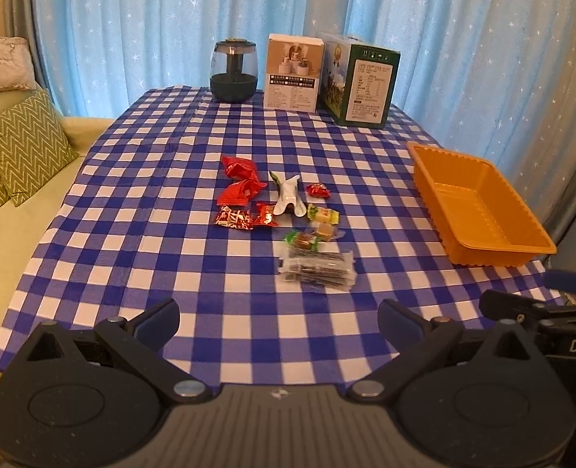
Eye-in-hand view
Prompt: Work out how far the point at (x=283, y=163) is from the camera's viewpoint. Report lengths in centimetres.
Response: Estimated at 53.9 cm.

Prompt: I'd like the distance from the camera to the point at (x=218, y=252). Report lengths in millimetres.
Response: The camera is 368 mm from the point at (x=218, y=252).

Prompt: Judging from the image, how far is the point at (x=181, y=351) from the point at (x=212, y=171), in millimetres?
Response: My estimate is 315 mm.

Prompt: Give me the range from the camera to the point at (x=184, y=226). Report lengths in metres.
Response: That's 0.393 m.

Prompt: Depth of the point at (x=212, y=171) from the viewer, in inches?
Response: About 19.4 in.

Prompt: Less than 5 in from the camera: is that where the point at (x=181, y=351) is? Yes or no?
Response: No.

